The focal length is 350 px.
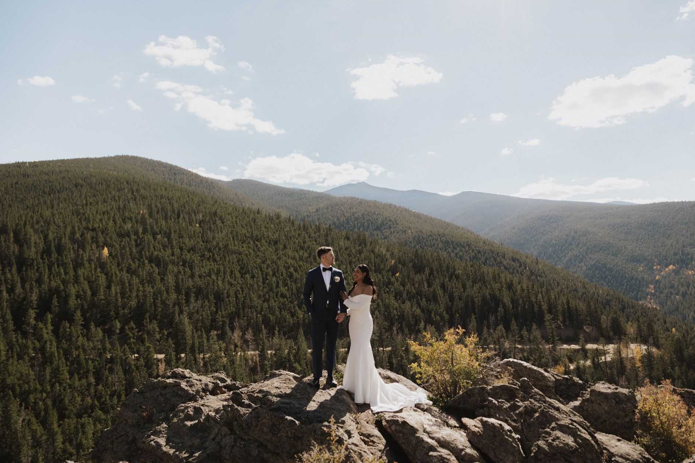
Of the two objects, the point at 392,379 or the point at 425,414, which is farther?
the point at 392,379

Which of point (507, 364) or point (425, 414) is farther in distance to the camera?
point (507, 364)

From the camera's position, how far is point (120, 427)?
16635mm

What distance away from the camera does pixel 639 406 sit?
43.2 ft

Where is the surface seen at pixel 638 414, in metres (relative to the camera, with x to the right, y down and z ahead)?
(10.92, 6.98, 13.00)

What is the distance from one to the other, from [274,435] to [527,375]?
11515 millimetres

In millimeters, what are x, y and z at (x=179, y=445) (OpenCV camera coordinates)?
(-6276, 8146, 13486)

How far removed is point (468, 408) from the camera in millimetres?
13082

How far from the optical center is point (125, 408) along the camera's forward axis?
1760 cm

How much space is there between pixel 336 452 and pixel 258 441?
4576 millimetres

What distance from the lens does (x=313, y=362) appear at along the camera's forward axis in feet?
43.7

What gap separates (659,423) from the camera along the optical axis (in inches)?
471

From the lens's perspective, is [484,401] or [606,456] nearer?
[606,456]

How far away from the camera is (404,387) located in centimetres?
1397

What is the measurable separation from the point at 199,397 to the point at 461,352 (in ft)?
41.7

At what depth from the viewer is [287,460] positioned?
1064cm

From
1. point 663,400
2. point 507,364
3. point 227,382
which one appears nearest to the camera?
point 663,400

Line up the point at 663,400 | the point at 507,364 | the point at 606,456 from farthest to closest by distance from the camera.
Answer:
the point at 507,364
the point at 663,400
the point at 606,456

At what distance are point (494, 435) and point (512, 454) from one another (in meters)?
0.63

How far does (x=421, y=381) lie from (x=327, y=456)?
874cm

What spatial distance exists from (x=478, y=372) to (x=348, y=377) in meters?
6.11

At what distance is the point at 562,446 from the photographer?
32.9 feet

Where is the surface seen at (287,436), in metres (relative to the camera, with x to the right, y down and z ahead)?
(-1.79, 6.33, 10.82)
